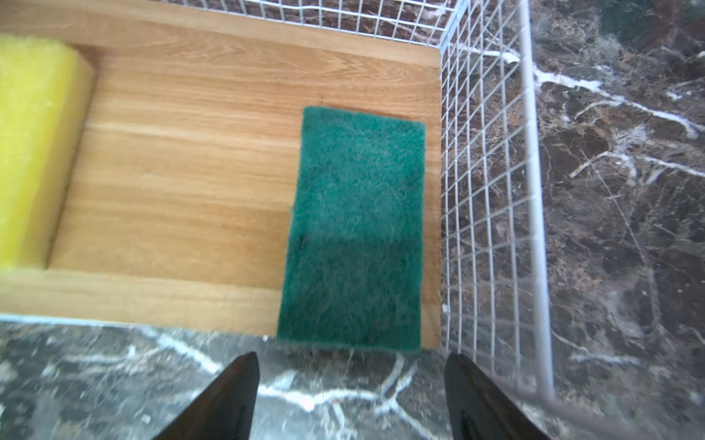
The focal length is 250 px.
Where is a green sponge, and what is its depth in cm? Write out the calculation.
Location: (351, 295)
Edges: (347, 346), (375, 115)
Size in pixels = sqrt((375 - 347)^2 + (346 - 115)^2) = 233 px
Real size ≈ 11.5 cm
Depth = focal length * real size / size in pixels = 250 * 11.5 / 233 = 12.3 cm
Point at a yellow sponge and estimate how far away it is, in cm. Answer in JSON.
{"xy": [62, 70], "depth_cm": 13.3}
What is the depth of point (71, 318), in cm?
12.5
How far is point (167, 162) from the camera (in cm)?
14.5
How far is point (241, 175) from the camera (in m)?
0.148
